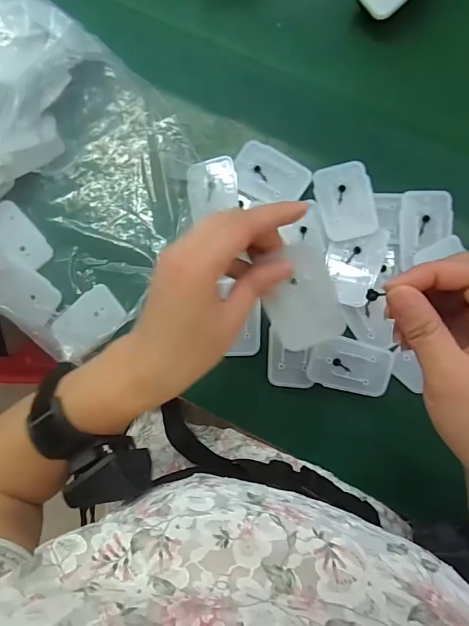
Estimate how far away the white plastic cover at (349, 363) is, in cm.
35.2
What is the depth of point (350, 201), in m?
0.339
